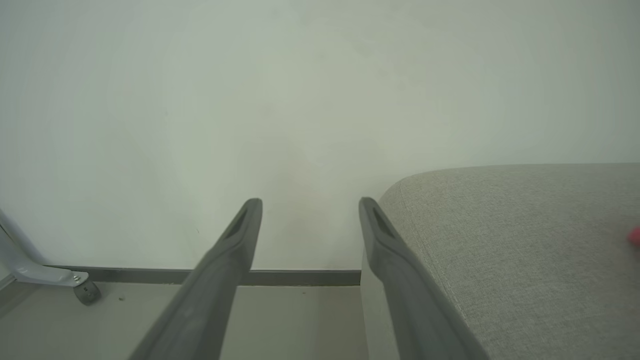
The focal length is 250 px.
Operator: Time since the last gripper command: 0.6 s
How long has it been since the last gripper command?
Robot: It has been 0.6 s since the last gripper command.
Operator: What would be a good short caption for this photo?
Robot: A gripper facing a blank wall beside a grey upholstered surface.
Operator: Estimate depth: the wheeled white leg located at (84, 292). Use metres.
Robot: 0.564 metres
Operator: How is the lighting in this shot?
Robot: The lighting is soft and fairly even, with a slight greenish tint.
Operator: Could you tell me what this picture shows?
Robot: Two grey gripper fingers point toward a plain pale wall, with a light grey fabric-covered piece of furniture on the right and a white leg with a caster wheel at the lower left.
